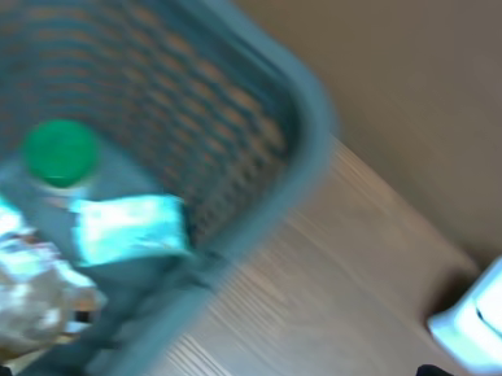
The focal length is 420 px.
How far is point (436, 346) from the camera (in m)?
0.575
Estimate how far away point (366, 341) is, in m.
0.554
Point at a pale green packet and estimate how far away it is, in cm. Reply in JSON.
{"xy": [129, 227], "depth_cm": 46.9}
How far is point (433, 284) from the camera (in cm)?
60.8
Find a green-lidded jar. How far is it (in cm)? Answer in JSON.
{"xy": [59, 148], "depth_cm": 41.9}
